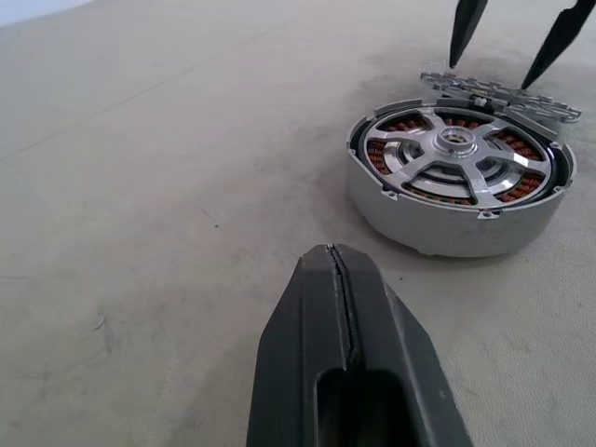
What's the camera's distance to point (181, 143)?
The depth is 8.8in.
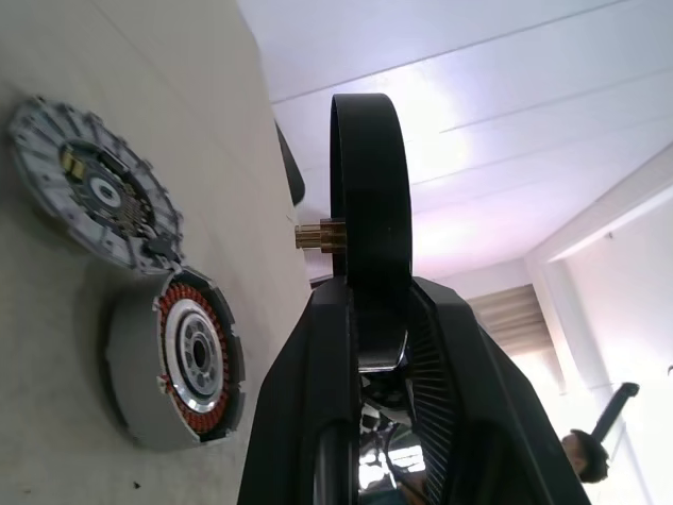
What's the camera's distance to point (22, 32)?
The depth is 7.1in.
